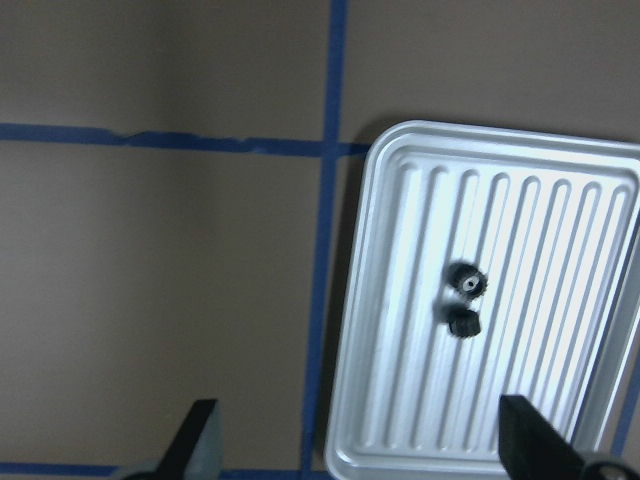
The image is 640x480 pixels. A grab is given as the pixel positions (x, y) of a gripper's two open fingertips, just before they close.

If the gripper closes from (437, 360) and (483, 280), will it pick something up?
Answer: No

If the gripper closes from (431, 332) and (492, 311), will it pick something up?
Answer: Yes

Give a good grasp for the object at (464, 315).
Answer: [[434, 340], [489, 303]]

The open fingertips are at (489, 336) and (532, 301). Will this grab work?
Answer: No

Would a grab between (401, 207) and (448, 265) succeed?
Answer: No

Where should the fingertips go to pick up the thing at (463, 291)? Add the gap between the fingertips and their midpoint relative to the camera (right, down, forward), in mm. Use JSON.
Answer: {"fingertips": [[433, 297], [502, 264]], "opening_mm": 50, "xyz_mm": [95, 30, 311]}

